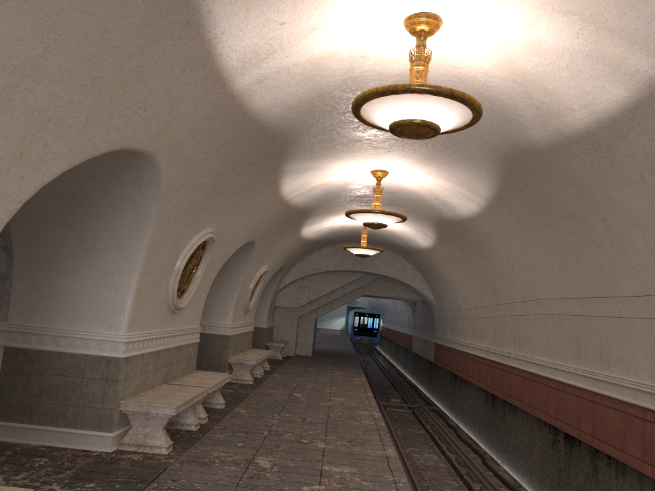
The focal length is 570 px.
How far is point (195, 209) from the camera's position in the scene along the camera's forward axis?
22.2 feet

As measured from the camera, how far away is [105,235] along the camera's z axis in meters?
5.98

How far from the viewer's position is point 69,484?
4.83 meters

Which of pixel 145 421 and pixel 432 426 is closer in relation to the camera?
pixel 145 421

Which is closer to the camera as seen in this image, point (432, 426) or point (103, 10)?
point (103, 10)

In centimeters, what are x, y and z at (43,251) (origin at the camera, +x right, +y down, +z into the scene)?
(-305, 7, 609)

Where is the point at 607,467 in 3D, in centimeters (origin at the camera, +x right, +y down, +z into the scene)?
(341, 271, 690)

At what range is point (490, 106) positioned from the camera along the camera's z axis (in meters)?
5.77

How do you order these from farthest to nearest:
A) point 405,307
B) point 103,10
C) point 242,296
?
point 405,307 → point 242,296 → point 103,10

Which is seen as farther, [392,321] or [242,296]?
[392,321]

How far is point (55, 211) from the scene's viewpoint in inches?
231

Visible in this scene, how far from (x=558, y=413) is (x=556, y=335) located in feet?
3.73

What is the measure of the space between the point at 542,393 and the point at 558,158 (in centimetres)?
454

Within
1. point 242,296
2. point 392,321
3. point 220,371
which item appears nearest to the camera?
point 220,371

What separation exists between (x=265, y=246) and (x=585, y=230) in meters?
7.00

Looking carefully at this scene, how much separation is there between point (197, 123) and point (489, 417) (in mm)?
9815

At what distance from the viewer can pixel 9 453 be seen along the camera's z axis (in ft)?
18.2

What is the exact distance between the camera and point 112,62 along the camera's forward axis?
11.6ft

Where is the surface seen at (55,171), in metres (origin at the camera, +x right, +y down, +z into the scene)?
(-1.82, -0.50, 3.81)

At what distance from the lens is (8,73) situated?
9.64 feet

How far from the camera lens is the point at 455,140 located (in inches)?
278

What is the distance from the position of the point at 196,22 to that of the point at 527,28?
2.44 metres

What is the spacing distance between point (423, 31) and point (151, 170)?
269 cm
